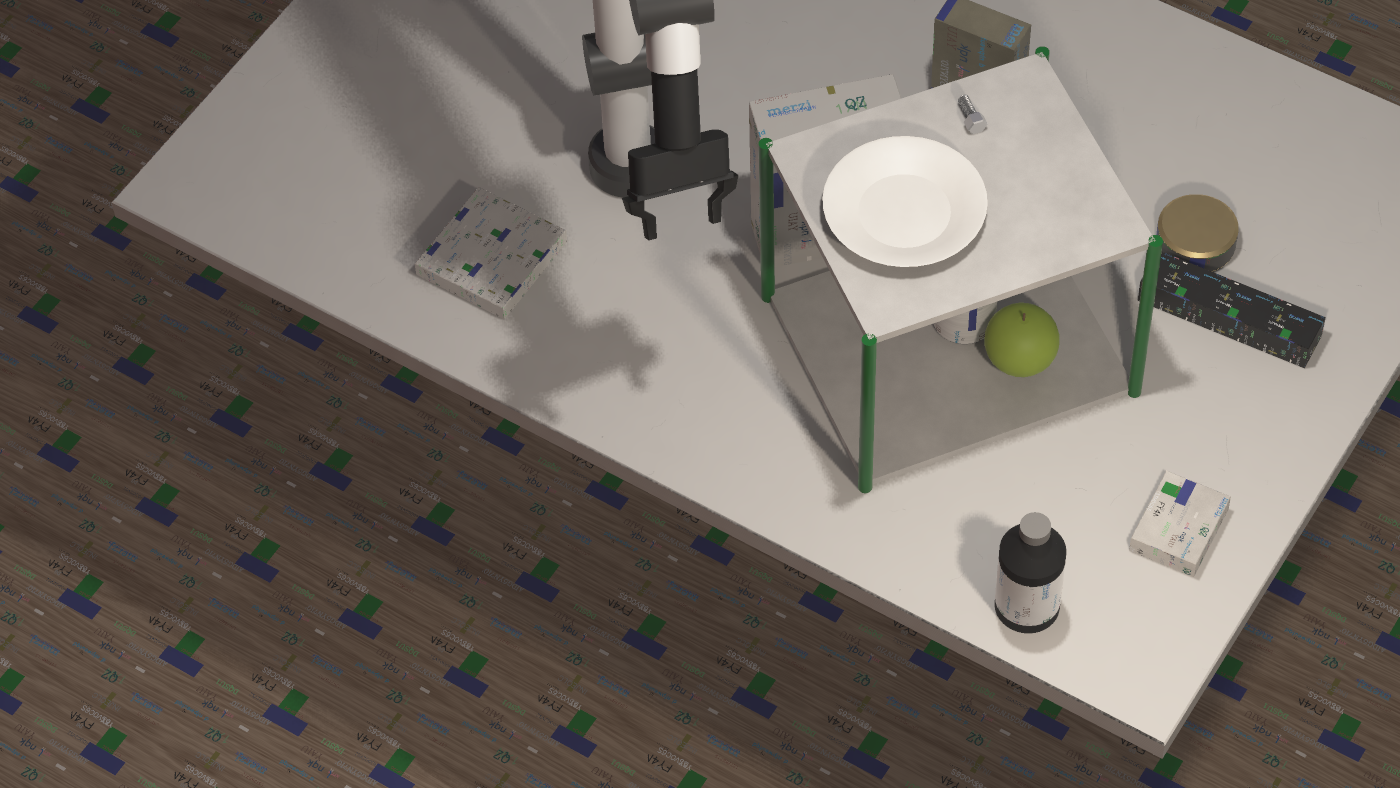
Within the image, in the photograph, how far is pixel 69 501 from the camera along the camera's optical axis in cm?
433.4

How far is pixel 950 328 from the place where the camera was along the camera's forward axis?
3550mm

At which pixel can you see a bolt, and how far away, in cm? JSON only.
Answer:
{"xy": [972, 116], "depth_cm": 339.7}

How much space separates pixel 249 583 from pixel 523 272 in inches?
32.37

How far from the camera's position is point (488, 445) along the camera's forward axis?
4.366m

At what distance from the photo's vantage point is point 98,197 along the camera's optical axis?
15.116 ft

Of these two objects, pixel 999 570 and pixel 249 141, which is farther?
pixel 249 141

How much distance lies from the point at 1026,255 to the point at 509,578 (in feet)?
3.749

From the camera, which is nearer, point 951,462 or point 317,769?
point 951,462

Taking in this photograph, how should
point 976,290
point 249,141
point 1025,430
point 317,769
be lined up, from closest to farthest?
point 976,290 < point 1025,430 < point 249,141 < point 317,769

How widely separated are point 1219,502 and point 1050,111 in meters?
0.427

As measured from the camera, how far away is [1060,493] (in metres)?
3.476

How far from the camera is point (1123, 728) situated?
333.3cm

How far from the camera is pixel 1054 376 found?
11.632 feet

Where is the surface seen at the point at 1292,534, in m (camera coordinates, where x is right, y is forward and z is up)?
(0.595, 3.442, -0.141)

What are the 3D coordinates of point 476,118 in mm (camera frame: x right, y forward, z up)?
(-246, 3770, 303)

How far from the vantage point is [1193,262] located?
3.607m

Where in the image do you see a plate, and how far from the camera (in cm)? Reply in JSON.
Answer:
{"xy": [905, 201], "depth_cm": 335.8}

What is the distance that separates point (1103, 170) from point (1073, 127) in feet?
0.199
